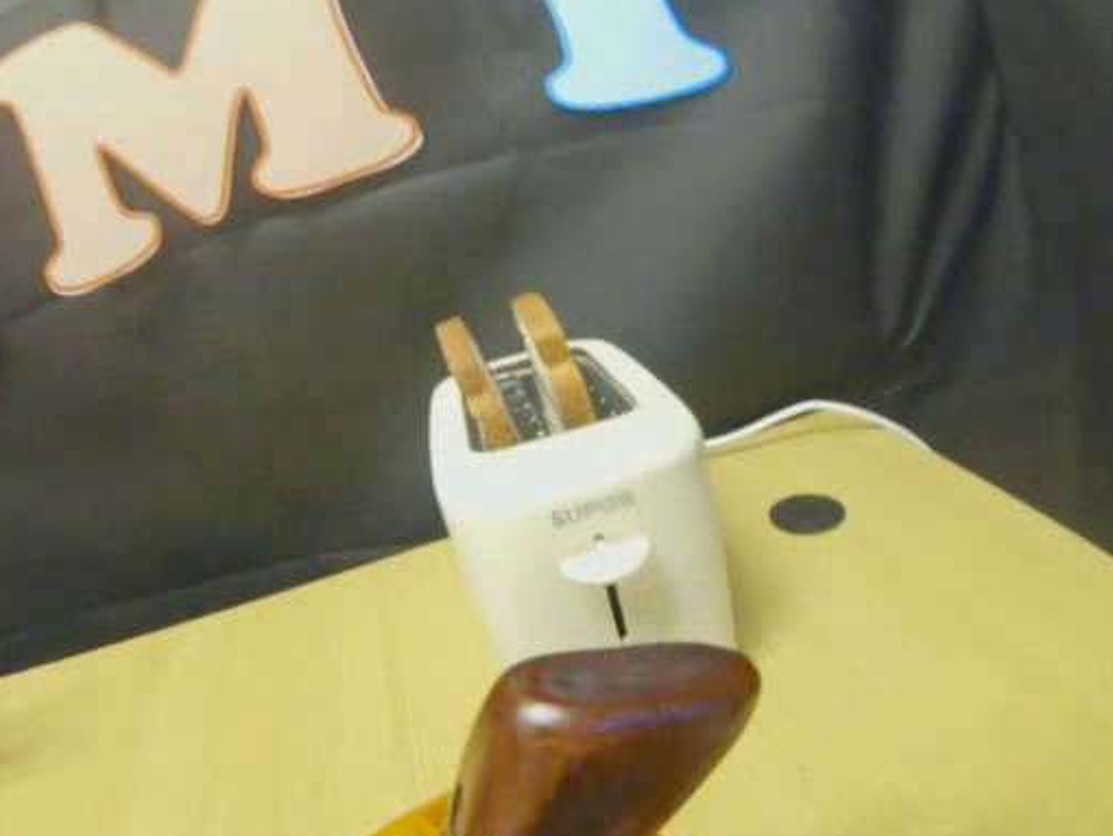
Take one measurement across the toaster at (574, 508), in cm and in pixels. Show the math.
Physical span ≈ 11.4 cm
Opposite edges: (451, 532), (706, 483)
Apparent span = √((706 − 451)² + (532 − 483)²) = 260 px
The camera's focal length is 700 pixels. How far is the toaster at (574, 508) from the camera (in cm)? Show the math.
Distance from the camera = focal length × physical span / apparent span = 700 × 11.4 / 260 = 30.7 cm
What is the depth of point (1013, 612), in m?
0.334
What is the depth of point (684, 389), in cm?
62.3
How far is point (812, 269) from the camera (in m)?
0.567
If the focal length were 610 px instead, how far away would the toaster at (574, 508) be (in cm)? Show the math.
Distance from the camera = focal length × physical span / apparent span = 610 × 11.4 / 260 = 26.7 cm
